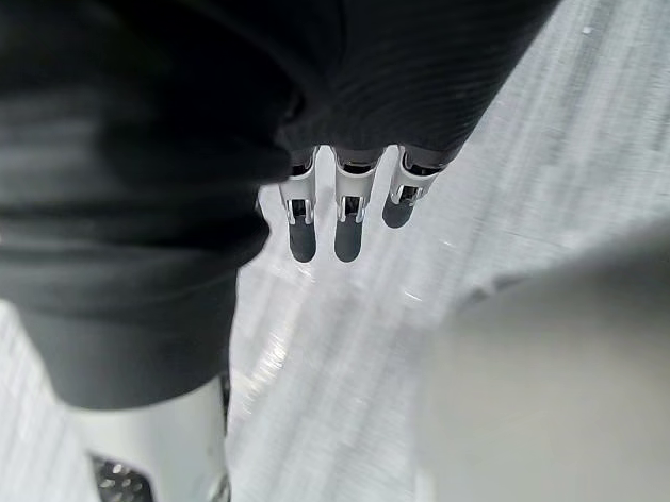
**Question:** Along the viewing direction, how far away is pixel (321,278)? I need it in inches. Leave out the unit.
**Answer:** 26.7

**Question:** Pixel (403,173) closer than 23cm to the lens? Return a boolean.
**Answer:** true

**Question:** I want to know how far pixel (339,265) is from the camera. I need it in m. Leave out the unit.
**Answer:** 0.663

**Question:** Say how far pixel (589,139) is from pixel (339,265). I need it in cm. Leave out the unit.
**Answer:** 46.3

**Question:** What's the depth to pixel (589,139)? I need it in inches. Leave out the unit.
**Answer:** 20.3

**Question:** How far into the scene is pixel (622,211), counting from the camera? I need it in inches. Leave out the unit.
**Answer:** 19.0

